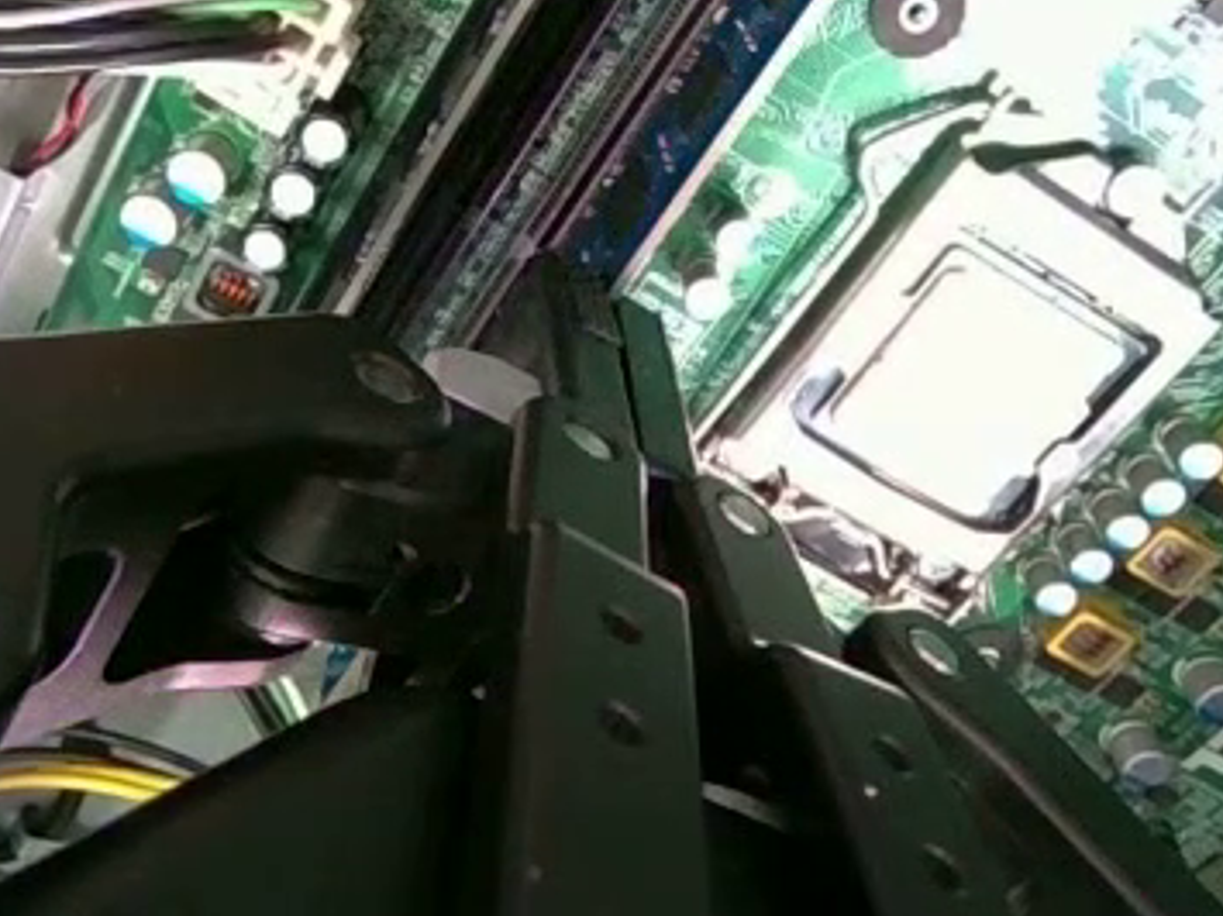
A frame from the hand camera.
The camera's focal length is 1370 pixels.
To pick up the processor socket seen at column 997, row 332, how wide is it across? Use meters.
About 0.06 meters
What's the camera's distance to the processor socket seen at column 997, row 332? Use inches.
About 7 inches
